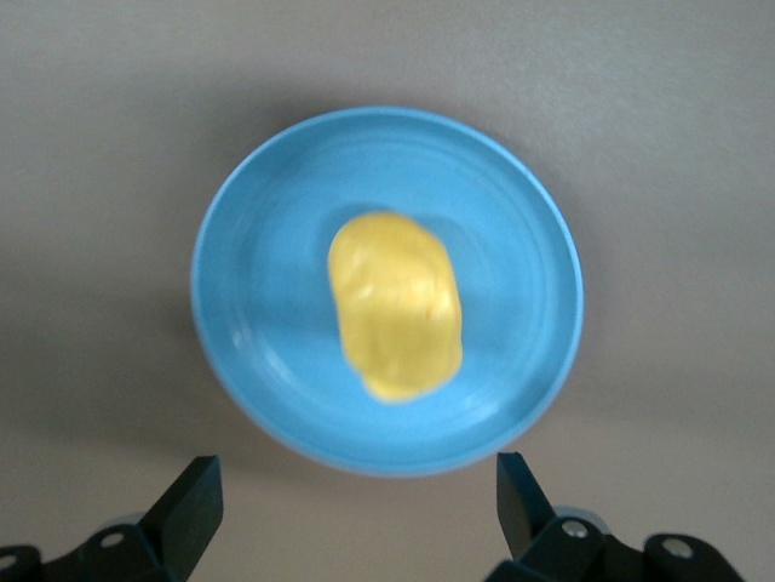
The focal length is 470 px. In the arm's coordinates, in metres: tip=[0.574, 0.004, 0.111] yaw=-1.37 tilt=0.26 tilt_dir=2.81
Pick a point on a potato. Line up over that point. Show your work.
Potato: pixel (395, 306)
Going straight down, the gripper lands at: (382, 379)
Error right in the picture ≈ 0.007 m
Error up in the picture ≈ 0.037 m
Picture right, in the arm's axes = (cos(yaw), sin(yaw)) = (cos(-1.37), sin(-1.37)) = (0.199, -0.980)
Picture up, in the arm's axes = (-sin(yaw), cos(yaw)) = (0.980, 0.199)
Move = error right × picture right + error up × picture up = 0.007 × (0.199, -0.980) + 0.037 × (0.980, 0.199) = (0.038, 0.001) m
Target = tip + move = (0.574, 0.004) + (0.038, 0.001) = (0.612, 0.005) m
Distance to move = √(0.038² + 0.001²) = 0.038 m
Lined up before the move (within 0.02 m)? 0.038 ≥ 0.02, so no
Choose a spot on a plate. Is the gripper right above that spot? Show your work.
Plate: pixel (254, 291)
Going straight down, the gripper lands at: (382, 379)
Error right in the picture ≈ -0.075 m
Error up in the picture ≈ 0.027 m
Picture right, in the arm's axes = (cos(yaw), sin(yaw)) = (cos(-1.37), sin(-1.37)) = (0.199, -0.980)
Picture up, in the arm's axes = (-sin(yaw), cos(yaw)) = (0.980, 0.199)
Move = error right × picture right + error up × picture up = -0.075 × (0.199, -0.980) + 0.027 × (0.980, 0.199) = (0.012, 0.079) m
Target = tip + move = (0.574, 0.004) + (0.012, 0.079) = (0.586, 0.083) m
Distance to move = √(0.012² + 0.079²) = 0.080 m
Lined up (within 0.02 m)? 0.080 ≥ 0.02, so no
